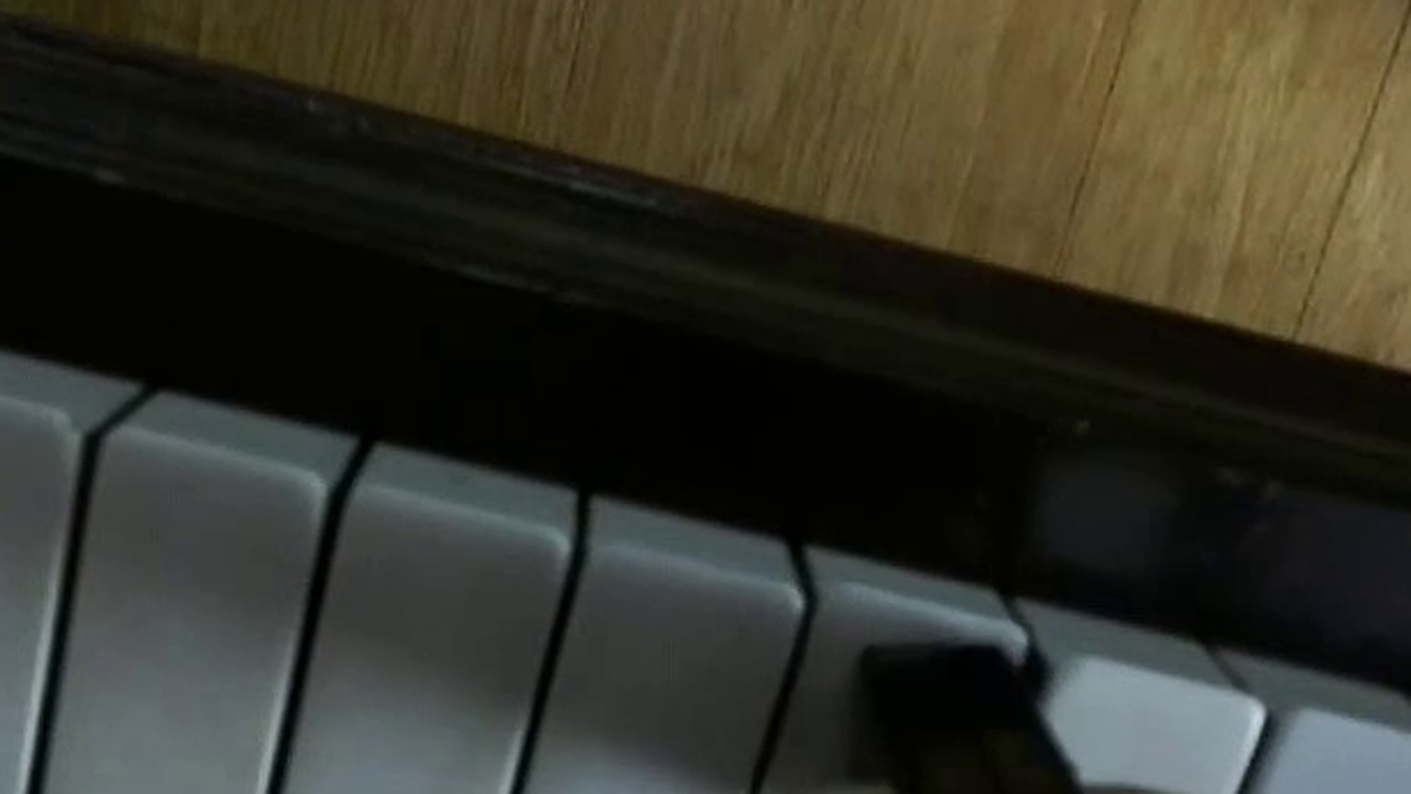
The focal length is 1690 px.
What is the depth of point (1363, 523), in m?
0.181
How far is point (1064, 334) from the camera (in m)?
0.199
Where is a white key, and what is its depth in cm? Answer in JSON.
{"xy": [682, 624], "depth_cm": 16.4}
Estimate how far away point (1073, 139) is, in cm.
87.6
